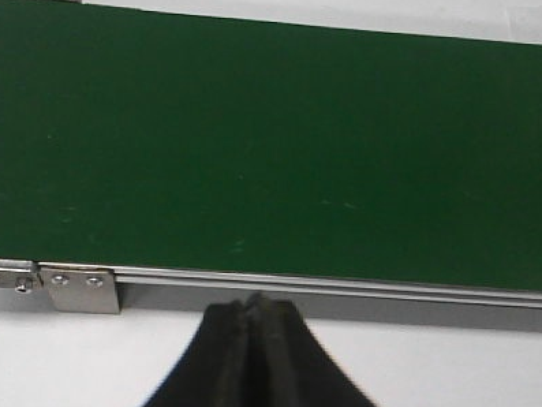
(1) what depth is point column 321, row 392 at
Use a full sentence.
Solution: The camera sees point column 321, row 392 at a depth of 8.6 cm.
(2) Farther one, point column 501, row 124 or point column 283, row 325? Use a full sentence.
Solution: Checking point column 501, row 124 against point column 283, row 325, the farther from the camera turns out to be point column 501, row 124.
(3) What's the distance to point column 191, row 29 from the camera position? Use a full sentence.
Solution: Seen from the camera, point column 191, row 29 lies at a depth of 36.5 cm.
(4) From where this photo was taken, how far away is point column 193, row 347? Use a full sentence.
Solution: Point column 193, row 347 has a depth from the camera of 10.5 cm.
(5) camera to point column 268, row 83 distance pls
Use a full sentence.
Solution: The distance between the lens and point column 268, row 83 is 35.7 cm.
(6) Could you check if point column 123, row 187 is closer to the camera than 62 cm? Reply YES or NO.
Solution: YES.
